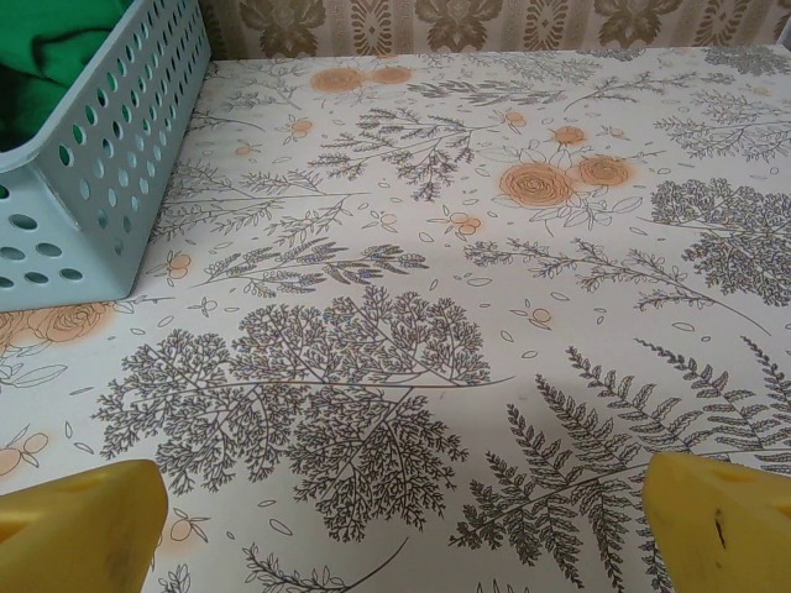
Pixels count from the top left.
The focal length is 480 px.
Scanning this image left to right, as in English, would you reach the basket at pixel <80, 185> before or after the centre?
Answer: before
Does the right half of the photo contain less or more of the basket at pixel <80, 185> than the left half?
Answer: less
